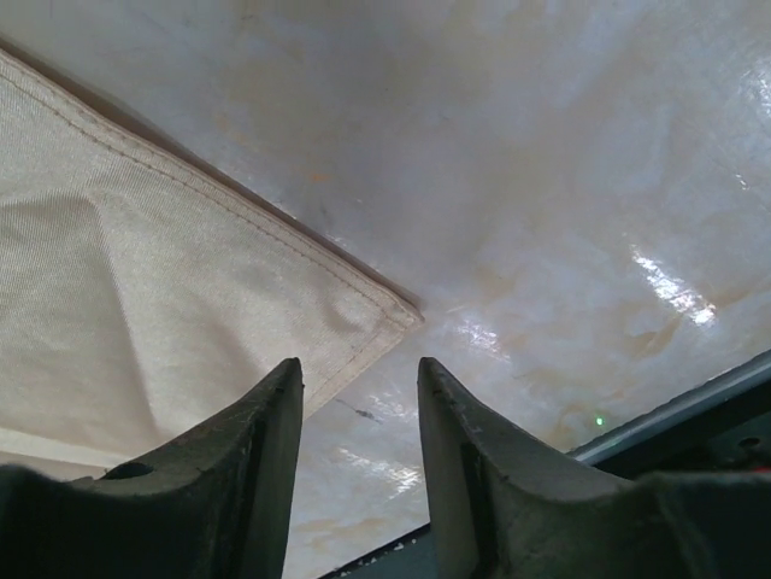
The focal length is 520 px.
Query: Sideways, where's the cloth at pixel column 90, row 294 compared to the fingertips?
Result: left: 8.4 cm
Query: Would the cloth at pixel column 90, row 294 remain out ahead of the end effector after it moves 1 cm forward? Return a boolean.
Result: true
